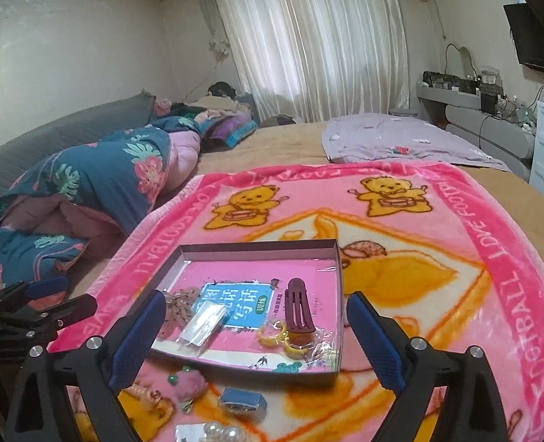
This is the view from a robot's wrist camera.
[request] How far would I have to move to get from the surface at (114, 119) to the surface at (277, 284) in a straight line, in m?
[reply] About 1.84 m.
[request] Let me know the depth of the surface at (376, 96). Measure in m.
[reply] Around 2.28 m.
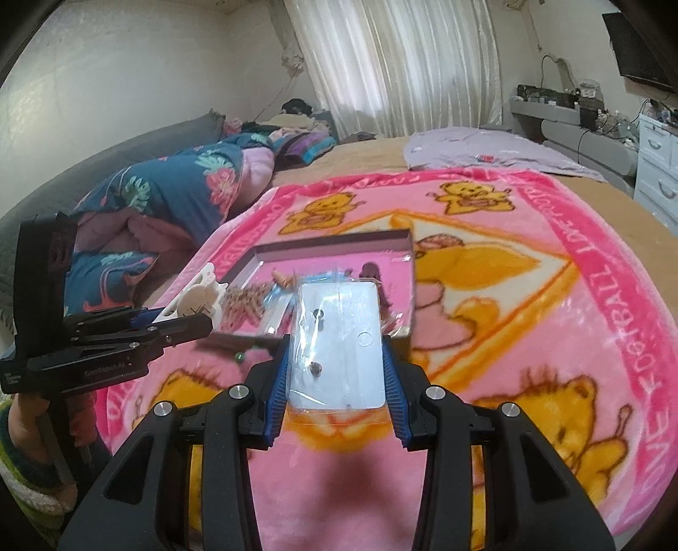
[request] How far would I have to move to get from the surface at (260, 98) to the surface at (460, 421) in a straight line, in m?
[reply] About 3.20 m.
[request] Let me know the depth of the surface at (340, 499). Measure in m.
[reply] Around 0.15 m.
